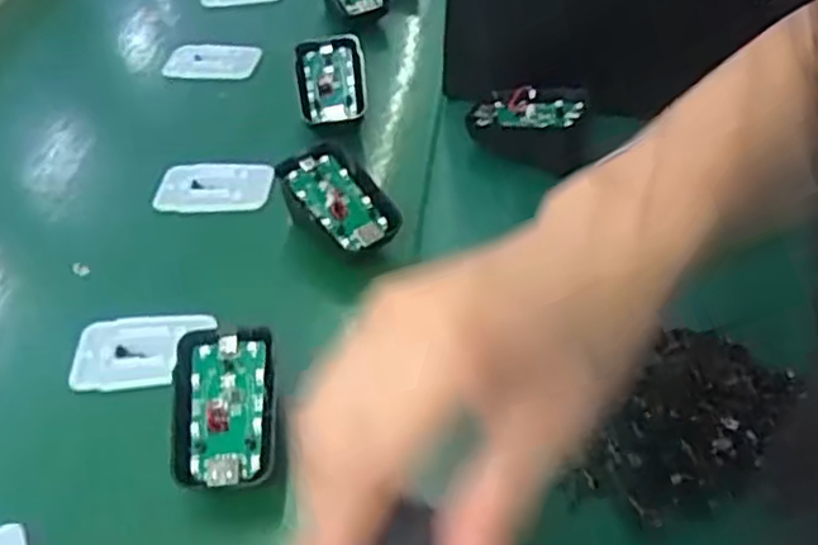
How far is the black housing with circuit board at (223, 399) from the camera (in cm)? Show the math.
Opposite edges: (218, 328), (218, 489)
Actual size ≈ 6.8 cm
Apparent size = 489 - 328 = 161 px
Focal length ≈ 800 px
Depth = focal length · actual size / apparent size = 800 · 6.8 / 161 = 33.8 cm
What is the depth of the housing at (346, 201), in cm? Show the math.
Opposite edges: (285, 160), (388, 242)
Actual size ≈ 7.2 cm
Apparent size = √((388 - 285)² + (242 - 160)²) = 132 px
Depth = focal length · actual size / apparent size = 800 · 7.2 / 132 = 43.6 cm
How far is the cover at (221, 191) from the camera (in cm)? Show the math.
Opposite edges: (157, 188), (272, 188)
Actual size ≈ 7.1 cm
Apparent size = 272 - 157 = 115 px
Depth = focal length · actual size / apparent size = 800 · 7.1 / 115 = 49.4 cm
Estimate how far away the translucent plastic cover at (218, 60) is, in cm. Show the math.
Opposite edges: (165, 62), (260, 62)
Actual size ≈ 7.2 cm
Apparent size = 260 - 165 = 95 px
Depth = focal length · actual size / apparent size = 800 · 7.2 / 95 = 60.6 cm
